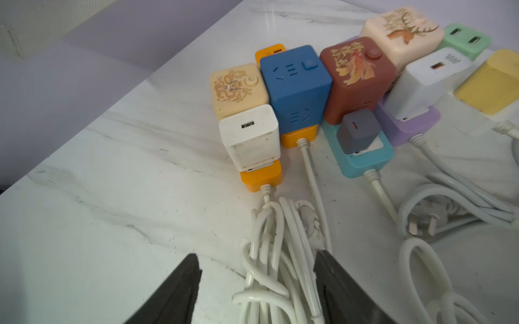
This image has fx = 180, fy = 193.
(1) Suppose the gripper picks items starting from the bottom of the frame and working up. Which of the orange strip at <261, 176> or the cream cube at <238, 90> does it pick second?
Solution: the cream cube
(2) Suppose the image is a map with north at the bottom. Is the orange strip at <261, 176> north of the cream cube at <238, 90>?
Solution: yes
